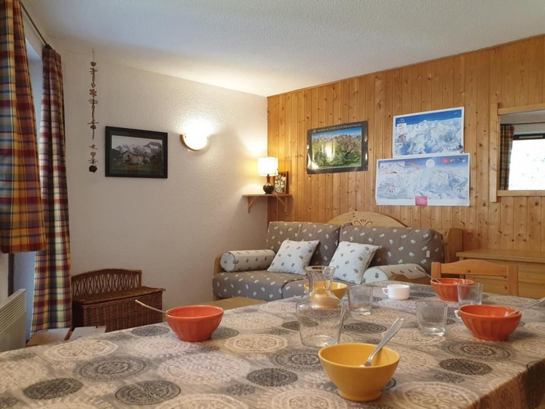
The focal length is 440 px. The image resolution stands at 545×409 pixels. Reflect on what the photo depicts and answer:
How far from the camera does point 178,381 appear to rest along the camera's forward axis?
891 millimetres

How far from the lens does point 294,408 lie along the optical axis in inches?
30.3

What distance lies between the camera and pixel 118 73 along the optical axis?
13.1 ft

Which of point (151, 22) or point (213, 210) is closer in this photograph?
point (151, 22)

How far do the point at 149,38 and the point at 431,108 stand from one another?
7.94ft

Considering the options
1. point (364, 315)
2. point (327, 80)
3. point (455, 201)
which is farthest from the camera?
point (327, 80)

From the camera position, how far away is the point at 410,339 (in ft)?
3.84

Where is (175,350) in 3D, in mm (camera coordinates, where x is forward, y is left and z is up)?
(1087, 239, -361)

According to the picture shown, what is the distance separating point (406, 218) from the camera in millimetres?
4004

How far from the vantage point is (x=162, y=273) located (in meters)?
4.27

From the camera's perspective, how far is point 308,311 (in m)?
1.11

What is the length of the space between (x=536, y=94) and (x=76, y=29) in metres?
3.44

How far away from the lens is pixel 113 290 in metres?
3.86

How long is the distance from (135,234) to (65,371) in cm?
326

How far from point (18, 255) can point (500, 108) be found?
12.8 feet

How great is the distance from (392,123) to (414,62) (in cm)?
56

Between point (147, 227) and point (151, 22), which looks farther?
point (147, 227)

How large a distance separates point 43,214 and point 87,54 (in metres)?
1.50

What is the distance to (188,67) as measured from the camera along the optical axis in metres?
4.09

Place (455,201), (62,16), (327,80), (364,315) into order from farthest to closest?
(327,80), (455,201), (62,16), (364,315)

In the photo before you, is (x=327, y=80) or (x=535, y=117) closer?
(x=535, y=117)

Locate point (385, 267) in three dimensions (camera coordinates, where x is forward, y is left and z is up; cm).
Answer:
(313, -81, -45)

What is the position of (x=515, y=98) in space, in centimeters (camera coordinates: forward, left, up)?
(337, -187, 81)
